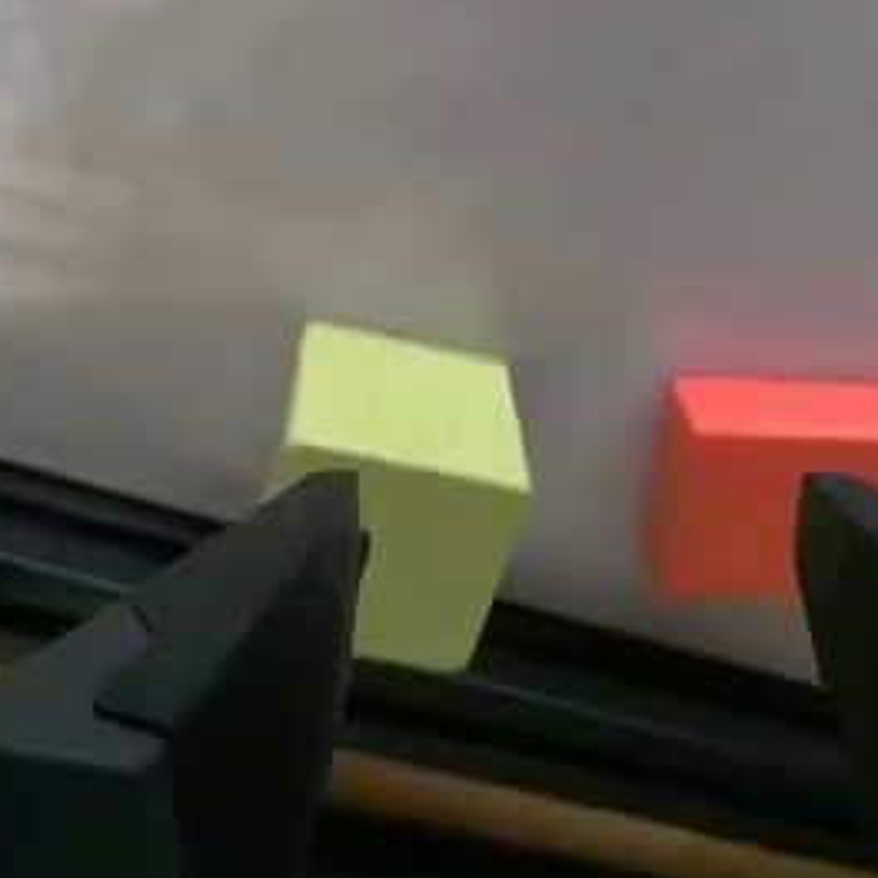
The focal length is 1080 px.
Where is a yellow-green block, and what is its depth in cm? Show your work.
Pixel: (407, 420)
Opposite edges: (366, 657), (431, 348)
Span in pixels = sqrt((431 - 366)**2 + (657 - 348)**2) = 316 px
Physical span ~ 4.2 cm
Distance from the camera = focal length * physical span / span in pixels = 1080 * 4.2 / 316 = 14.4 cm
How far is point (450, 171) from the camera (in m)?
0.14
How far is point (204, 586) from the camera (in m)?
0.08
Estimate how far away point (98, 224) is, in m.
0.14
